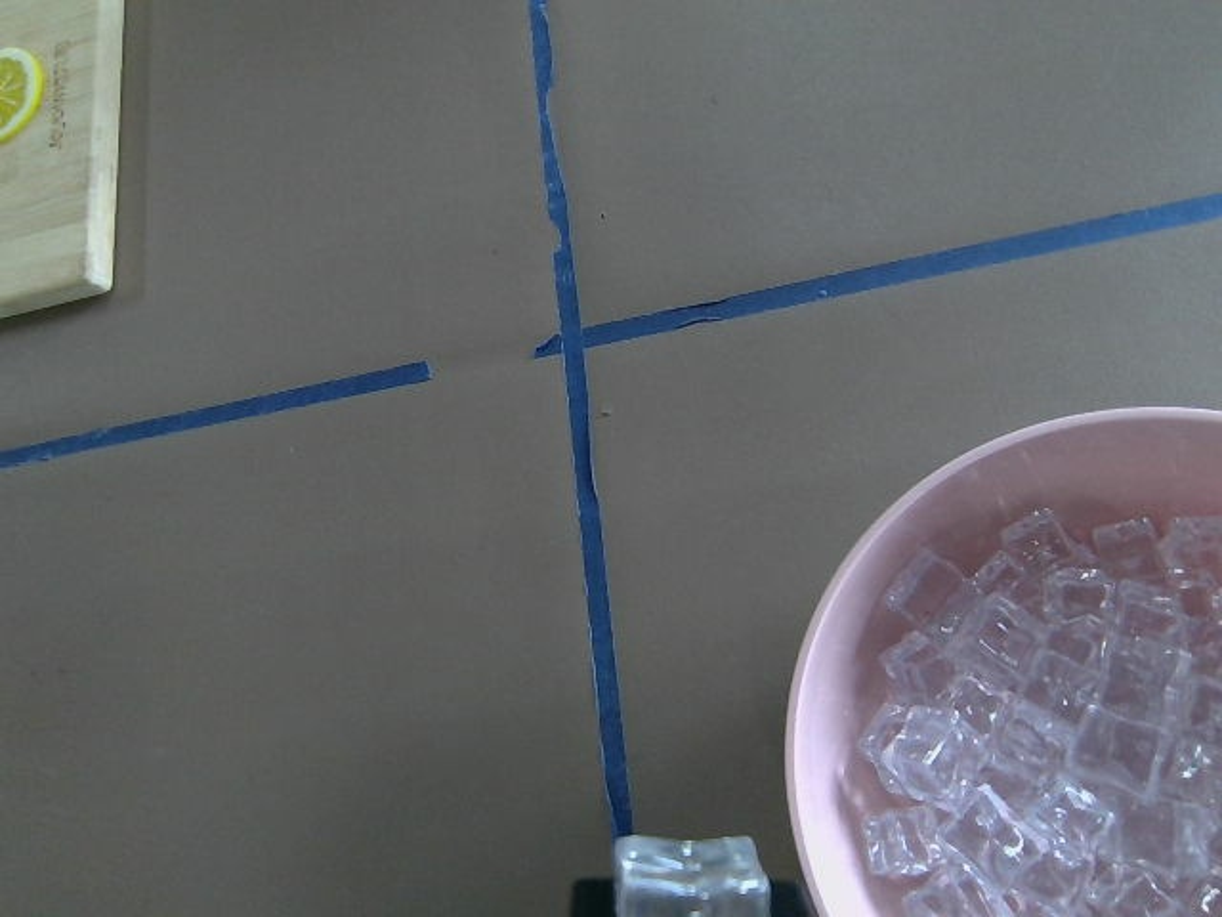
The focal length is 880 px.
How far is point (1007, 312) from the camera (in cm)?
36.3
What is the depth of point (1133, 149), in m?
0.36
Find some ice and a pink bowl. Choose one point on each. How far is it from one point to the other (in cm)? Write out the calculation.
Ice: at (902, 845), depth ≈ 28.7 cm
Pink bowl: at (1110, 467), depth ≈ 27.8 cm
Offset in the image plane ≈ 13.8 cm
Depth offset = 28.7 − 27.8 = 0.9 cm
Distance = √(offset in the image plane² + depth offset²) = √(13.8² + 0.9²) = 13.8 cm
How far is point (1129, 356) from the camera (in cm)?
34.7
